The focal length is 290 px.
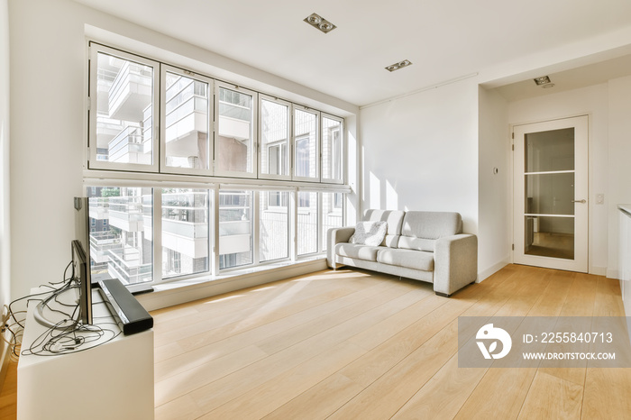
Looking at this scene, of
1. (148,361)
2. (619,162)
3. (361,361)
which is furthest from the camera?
(619,162)

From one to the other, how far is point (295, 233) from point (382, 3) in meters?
2.95

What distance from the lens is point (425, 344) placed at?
7.04ft

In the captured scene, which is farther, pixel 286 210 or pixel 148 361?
pixel 286 210

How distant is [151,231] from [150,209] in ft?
0.75

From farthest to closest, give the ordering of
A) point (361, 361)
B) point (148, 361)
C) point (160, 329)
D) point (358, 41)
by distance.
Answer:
point (358, 41) > point (160, 329) > point (361, 361) > point (148, 361)

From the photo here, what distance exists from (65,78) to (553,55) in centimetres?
476

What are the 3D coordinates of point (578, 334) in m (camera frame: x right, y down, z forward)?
(2.05, 0.97, 2.27)

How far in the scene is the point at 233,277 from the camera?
11.2 feet

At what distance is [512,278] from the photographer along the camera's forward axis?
395cm

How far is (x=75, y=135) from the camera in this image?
8.09 ft

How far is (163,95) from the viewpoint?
10.2ft

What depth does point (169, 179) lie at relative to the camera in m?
3.09

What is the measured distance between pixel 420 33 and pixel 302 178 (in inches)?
94.1

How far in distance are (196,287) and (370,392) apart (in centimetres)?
219

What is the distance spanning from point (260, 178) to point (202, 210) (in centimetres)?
87

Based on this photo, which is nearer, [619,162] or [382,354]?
[382,354]

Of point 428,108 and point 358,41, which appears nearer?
point 358,41

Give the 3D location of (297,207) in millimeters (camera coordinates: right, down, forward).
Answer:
(-277, -34, 4371)

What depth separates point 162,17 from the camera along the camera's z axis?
2.63 m

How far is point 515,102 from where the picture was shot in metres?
4.75

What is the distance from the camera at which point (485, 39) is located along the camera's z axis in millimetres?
2949

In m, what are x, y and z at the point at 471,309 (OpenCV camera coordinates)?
(1.52, 0.97, 2.83)
